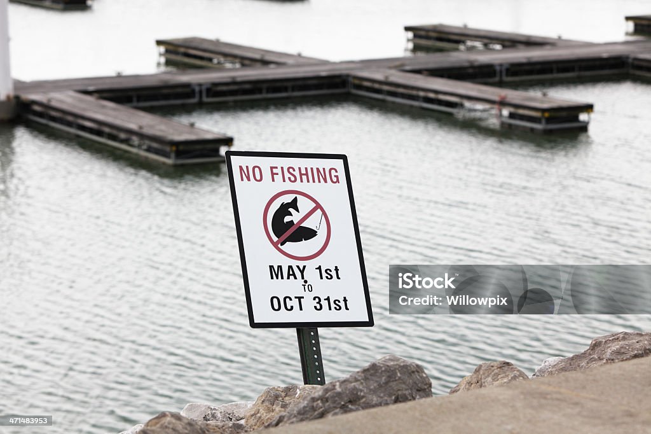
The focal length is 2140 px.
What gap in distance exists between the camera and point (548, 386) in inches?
372

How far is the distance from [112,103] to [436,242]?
75.9 feet

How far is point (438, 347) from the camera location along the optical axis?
1059 inches

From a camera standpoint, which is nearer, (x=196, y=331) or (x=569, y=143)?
(x=196, y=331)

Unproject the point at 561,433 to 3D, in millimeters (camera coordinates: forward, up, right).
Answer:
(8328, -839, 918)

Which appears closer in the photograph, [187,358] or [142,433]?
[142,433]

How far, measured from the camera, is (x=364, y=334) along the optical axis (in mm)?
27984

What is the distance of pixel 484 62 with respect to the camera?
7400 cm

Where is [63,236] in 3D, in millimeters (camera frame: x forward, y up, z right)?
(37125, -336, -4542)

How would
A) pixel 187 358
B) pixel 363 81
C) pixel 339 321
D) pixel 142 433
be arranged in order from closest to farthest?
pixel 142 433
pixel 339 321
pixel 187 358
pixel 363 81

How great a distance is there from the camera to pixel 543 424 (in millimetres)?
8484

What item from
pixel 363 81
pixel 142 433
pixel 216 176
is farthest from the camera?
pixel 363 81

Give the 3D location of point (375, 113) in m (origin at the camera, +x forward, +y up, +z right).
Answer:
(60.56, 2.92, 1.41)

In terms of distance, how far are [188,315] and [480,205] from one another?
40.2ft

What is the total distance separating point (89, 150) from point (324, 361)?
2522 centimetres

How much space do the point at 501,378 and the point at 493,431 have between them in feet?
17.4

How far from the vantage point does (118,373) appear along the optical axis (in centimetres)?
2550

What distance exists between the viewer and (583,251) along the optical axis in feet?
116

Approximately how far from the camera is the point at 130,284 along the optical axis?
3195 centimetres

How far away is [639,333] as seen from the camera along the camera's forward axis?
14.8m

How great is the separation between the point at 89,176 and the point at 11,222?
22.9ft

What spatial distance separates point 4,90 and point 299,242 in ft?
155

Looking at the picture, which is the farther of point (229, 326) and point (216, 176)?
point (216, 176)
